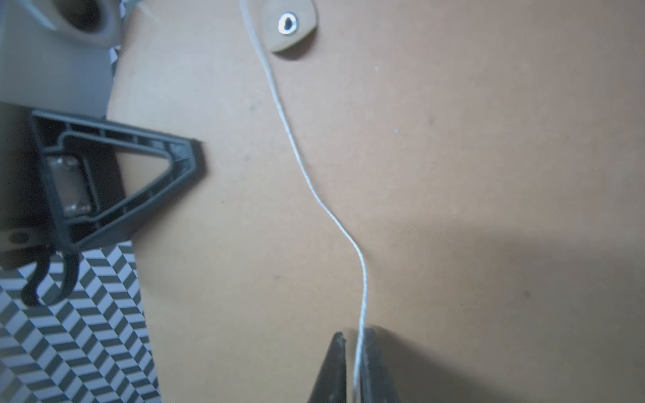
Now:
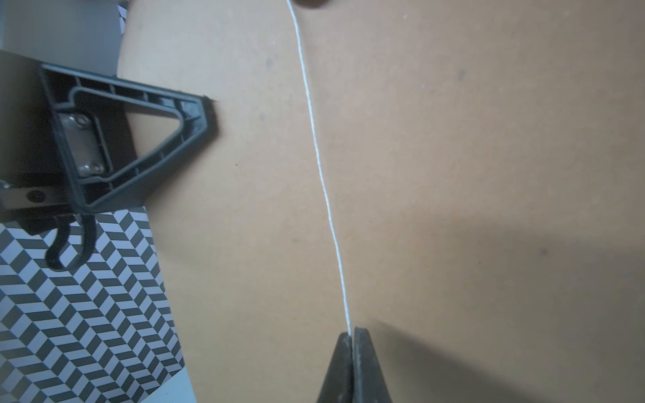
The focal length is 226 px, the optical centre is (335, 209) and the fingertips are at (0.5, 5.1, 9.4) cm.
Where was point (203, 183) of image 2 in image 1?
[190, 220]
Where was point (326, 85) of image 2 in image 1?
[305, 129]
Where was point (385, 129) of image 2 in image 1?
[361, 170]
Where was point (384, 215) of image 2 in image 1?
[367, 251]
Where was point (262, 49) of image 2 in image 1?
[246, 96]
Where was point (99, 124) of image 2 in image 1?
[88, 165]
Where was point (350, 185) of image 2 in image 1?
[331, 223]
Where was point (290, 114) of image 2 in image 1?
[273, 155]
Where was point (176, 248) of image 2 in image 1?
[160, 282]
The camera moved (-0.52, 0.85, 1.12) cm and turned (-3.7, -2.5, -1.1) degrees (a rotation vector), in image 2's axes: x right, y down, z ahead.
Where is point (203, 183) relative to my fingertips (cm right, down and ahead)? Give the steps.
Match in image 1: (190, 220)
Lens distortion: small, but non-square pixels can throw off triangulation
Estimated depth ≈ 11.9 cm
Right of the camera = (x − centre x) × depth / focal length = (203 − 335) × 11.9 / 226 = -7.0 cm
Down from the camera = (y − centre y) × depth / focal length = (183 − 209) × 11.9 / 226 = -1.4 cm
From the fingertips = (right, down, depth) − fingertips = (-7.0, -1.4, 11.9) − (0.5, 5.1, 9.4) = (-7.5, -6.5, 2.5) cm
Between the fingers? no
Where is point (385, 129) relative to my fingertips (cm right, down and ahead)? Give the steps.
Match in image 1: (361, 170)
Lens distortion: small, but non-square pixels can throw off triangulation
Estimated depth ≈ 8.4 cm
Right of the camera ≈ 1.8 cm
Down from the camera ≈ -2.8 cm
From the fingertips = (right, down, depth) − fingertips = (1.8, -2.8, 8.4) − (0.5, 5.1, 9.4) = (1.3, -7.9, -1.0) cm
Between the fingers? no
